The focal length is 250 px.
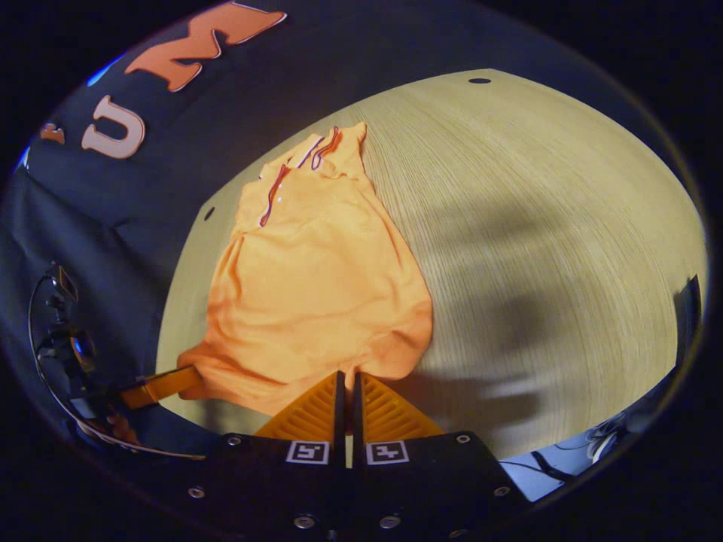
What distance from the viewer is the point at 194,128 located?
426 millimetres

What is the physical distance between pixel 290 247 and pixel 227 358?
0.570ft

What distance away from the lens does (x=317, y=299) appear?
234 mm

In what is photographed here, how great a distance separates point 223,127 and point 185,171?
23.0 centimetres

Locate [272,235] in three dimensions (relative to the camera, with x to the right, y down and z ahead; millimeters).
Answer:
(-126, -57, 324)

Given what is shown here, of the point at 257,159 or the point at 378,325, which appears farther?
the point at 257,159

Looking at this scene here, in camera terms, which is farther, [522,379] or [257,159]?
[257,159]

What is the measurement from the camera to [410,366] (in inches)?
5.98

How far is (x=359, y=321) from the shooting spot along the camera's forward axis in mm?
201

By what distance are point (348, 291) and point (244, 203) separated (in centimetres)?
35.6

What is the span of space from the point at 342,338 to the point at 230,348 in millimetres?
148

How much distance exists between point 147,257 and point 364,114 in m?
0.916

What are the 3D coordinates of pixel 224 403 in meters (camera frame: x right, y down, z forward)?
(-0.175, 0.196, 0.231)

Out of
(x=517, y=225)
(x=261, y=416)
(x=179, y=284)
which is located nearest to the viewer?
(x=517, y=225)

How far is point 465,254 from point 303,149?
404 millimetres

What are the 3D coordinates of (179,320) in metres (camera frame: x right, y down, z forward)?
(-0.396, 0.121, 0.410)

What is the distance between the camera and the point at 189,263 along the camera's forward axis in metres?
0.514

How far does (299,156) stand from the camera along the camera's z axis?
41.6 centimetres

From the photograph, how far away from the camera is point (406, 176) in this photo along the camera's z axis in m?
0.258

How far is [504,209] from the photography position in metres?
0.181

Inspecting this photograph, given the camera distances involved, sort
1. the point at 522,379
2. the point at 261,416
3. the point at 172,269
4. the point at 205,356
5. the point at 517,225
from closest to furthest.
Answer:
the point at 522,379 → the point at 517,225 → the point at 261,416 → the point at 205,356 → the point at 172,269

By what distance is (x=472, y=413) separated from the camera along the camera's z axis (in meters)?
0.126

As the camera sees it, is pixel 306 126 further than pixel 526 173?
Yes
